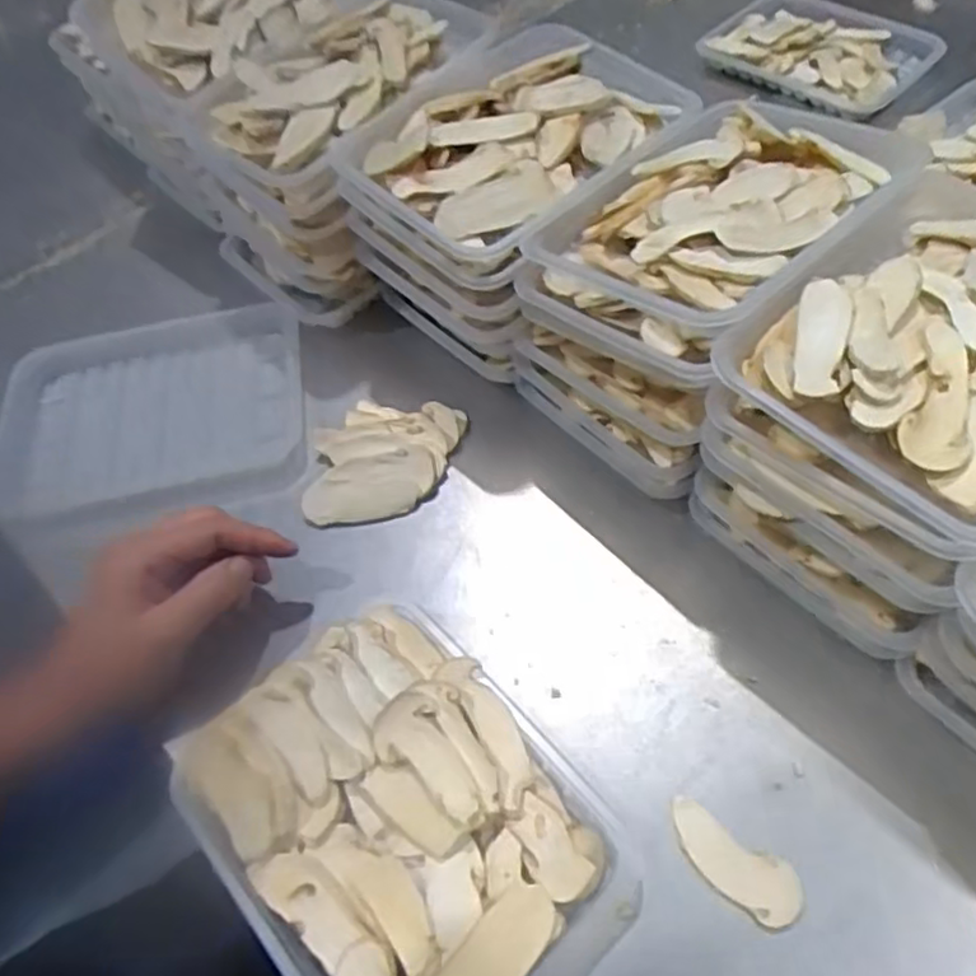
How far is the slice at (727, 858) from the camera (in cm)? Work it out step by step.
Edge pixels: (671, 812), (801, 913)
Actual size ≈ 7.1 cm
Size in the image = √((801 - 671)² + (913 - 812)²) = 165 px
Focal length ≈ 810 px
Distance from the camera = focal length · actual size / size in the image = 810 · 7.1 / 165 = 34.9 cm
